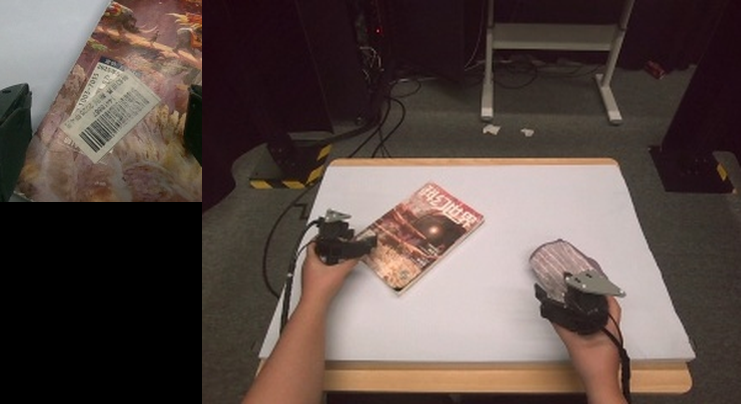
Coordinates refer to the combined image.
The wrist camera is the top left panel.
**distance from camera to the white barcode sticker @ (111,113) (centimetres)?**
11.0 centimetres, roughly.

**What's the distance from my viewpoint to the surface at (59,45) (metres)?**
That's 0.129 metres.

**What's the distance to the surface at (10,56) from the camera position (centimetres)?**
Roughly 12.2 centimetres.

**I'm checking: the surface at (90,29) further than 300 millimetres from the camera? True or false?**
False.

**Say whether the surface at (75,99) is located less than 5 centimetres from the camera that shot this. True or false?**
False.

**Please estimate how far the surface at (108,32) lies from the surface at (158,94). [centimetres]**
Just about 3.8 centimetres.

